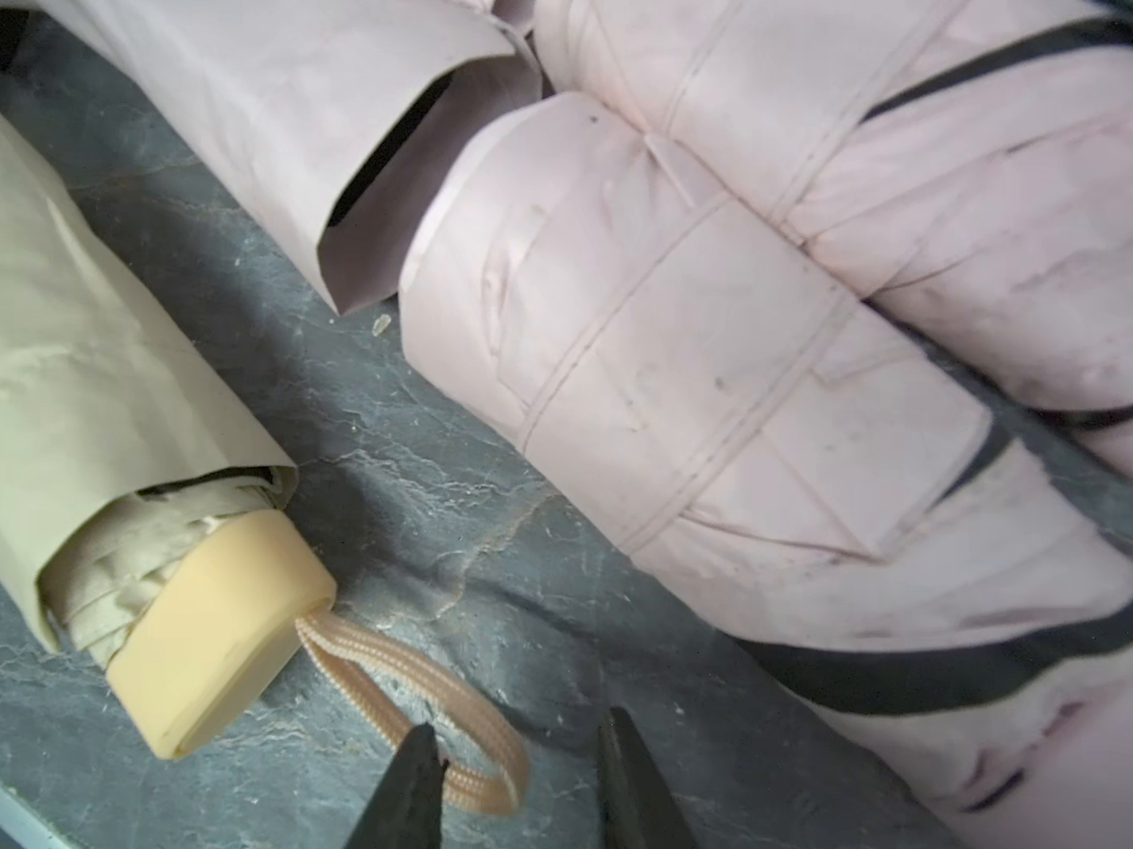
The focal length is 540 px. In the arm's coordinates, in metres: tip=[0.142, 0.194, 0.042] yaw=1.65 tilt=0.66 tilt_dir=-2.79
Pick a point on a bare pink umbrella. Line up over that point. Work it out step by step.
Bare pink umbrella: pixel (971, 150)
Spot straight below the gripper: (543, 717)
Gap right in the image ≈ 0.079 m
Gap up in the image ≈ 0.099 m
Image right, in the arm's axes = (cos(yaw), sin(yaw)) = (cos(1.65), sin(1.65)) = (-0.079, 0.997)
Image up, in the arm's axes = (-sin(yaw), cos(yaw)) = (-0.997, -0.079)
Move = gap right * image right + gap up * image up = 0.079 * (-0.079, 0.997) + 0.099 * (-0.997, -0.079) = (-0.105, 0.071) m
Goal = tip + move = (0.142, 0.194) + (-0.105, 0.071) = (0.037, 0.265) m
Distance to move = sqrt((-0.105)^2 + 0.071^2) = 0.127 m
Lined up before the move (within 0.02 m)? 0.127 >= 0.02, so no
